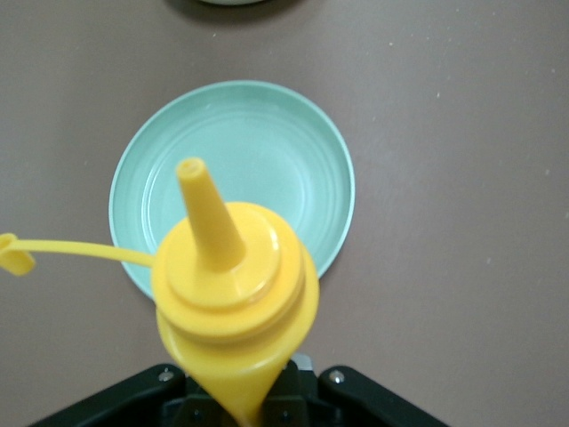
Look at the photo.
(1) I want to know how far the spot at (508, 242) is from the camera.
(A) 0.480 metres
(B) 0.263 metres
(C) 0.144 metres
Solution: (B) 0.263 metres
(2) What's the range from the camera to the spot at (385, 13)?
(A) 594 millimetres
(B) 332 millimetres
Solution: (B) 332 millimetres
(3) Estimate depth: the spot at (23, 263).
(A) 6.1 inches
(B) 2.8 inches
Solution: (A) 6.1 inches
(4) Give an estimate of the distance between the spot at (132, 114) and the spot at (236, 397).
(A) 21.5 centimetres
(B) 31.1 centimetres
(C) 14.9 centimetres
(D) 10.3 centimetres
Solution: (B) 31.1 centimetres
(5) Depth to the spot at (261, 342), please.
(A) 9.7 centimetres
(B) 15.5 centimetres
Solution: (A) 9.7 centimetres
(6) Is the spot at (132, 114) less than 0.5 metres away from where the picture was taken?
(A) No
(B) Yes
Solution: (B) Yes
